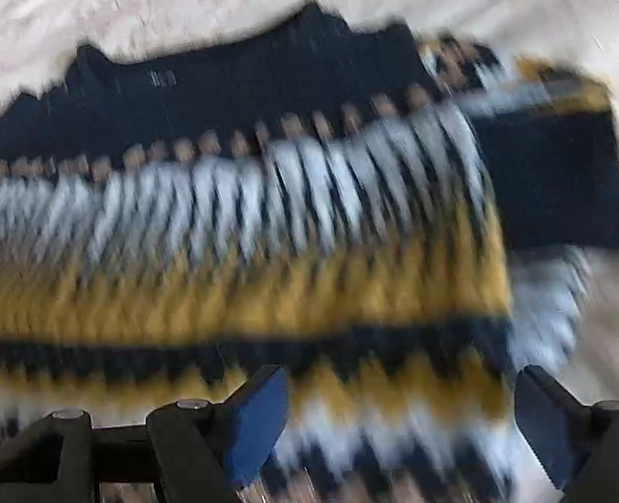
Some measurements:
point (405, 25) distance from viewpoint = 26.8 cm.
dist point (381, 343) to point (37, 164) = 23.6 cm.
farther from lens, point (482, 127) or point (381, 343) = Point (482, 127).
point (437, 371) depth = 17.6 cm.
